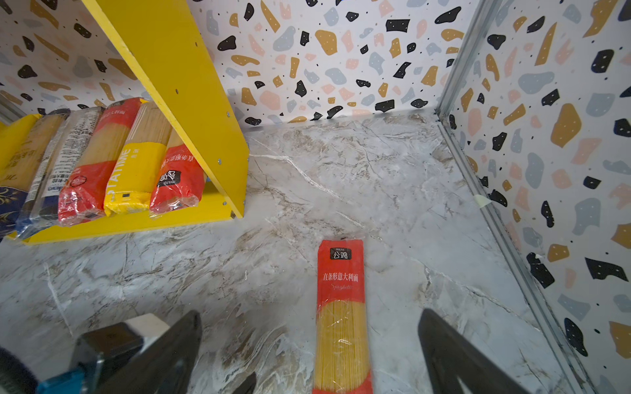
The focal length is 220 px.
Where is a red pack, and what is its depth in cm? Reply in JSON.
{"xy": [342, 356], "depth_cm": 32.6}
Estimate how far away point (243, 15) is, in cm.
48.0
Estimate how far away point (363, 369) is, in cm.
32.1
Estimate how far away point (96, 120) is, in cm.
46.7
